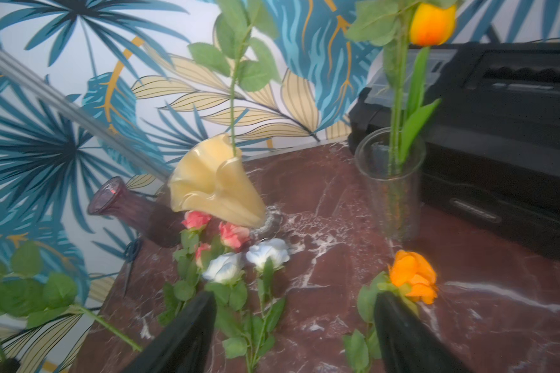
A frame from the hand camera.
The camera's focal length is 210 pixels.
Question: Which way across the photo must the marble be dragged so that it reaches the white rose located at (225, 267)? Choose right or left.
[A] right
[B] left
Answer: [B]

Question: Would the fingertips end up short of the cream-yellow vase if the gripper moved forward exactly 0.5 m?
[A] Yes
[B] No
Answer: [B]

Question: Which direction, right or left, would a robot push the cream-yellow vase to get it to the marble?
[A] right
[B] left
Answer: [A]

Question: The white rose is fixed. To meet it, should the marble go farther from the camera or closer to the camera? Choose one of those two.
[A] closer
[B] farther
Answer: [B]

Question: Moving the marble toward the cream-yellow vase: up or down, as seen in the picture?
[A] up
[B] down
Answer: [A]

Question: In the image, is the cream-yellow vase down or up with respect to the white rose?
[A] down
[B] up
Answer: [B]

